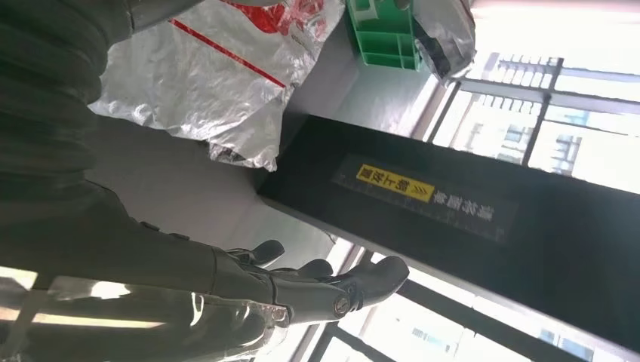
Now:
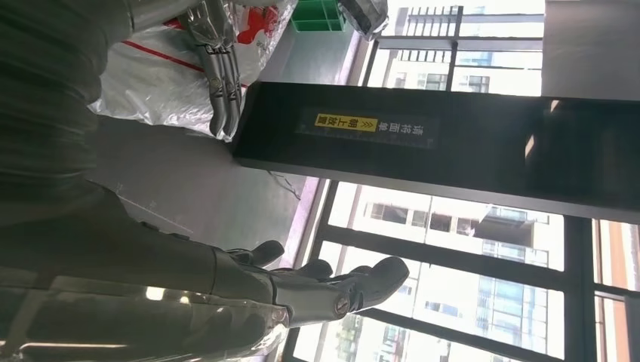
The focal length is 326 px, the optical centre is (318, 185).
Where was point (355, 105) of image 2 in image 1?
[410, 163]
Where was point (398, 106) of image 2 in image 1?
[464, 176]
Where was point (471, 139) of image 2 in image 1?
[558, 242]
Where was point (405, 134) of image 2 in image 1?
[467, 215]
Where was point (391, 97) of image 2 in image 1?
[458, 163]
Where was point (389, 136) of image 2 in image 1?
[445, 212]
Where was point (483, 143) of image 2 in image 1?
[576, 253]
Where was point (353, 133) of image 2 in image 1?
[400, 198]
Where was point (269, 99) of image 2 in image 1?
[311, 136]
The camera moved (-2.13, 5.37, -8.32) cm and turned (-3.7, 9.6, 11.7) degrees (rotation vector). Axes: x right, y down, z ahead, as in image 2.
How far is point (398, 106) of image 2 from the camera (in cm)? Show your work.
In image 1: (464, 176)
Lens distortion: small
Corrected for the turn = (464, 176) rotated by (3.7, -9.6, -11.7) degrees = (397, 133)
Shift in y = 133 − 106 = 27 px
Pixels from centre = 133 − 185 = -52 px
Depth = (focal length × move down − pixels from centre × move ahead) ÷ shift = (326 × 5.37 − (-52) × (-8.32)) ÷ 27 = (1750.62 − 432.64) ÷ 27 = 1317.98 ÷ 27 = 48.8 cm
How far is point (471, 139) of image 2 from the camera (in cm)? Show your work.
In image 1: (558, 242)
Lens distortion: small
Corrected for the turn = (558, 242) rotated by (3.7, -9.6, -11.7) degrees = (485, 177)
Shift in y = 177 − 139 = 38 px
Pixels from centre = 177 − 185 = -8 px
Depth = (focal length × move down − pixels from centre × move ahead) ÷ shift = (326 × 5.37 − (-8) × (-8.32)) ÷ 38 = (1750.62 − 66.56) ÷ 38 = 1684.06 ÷ 38 = 44.3 cm
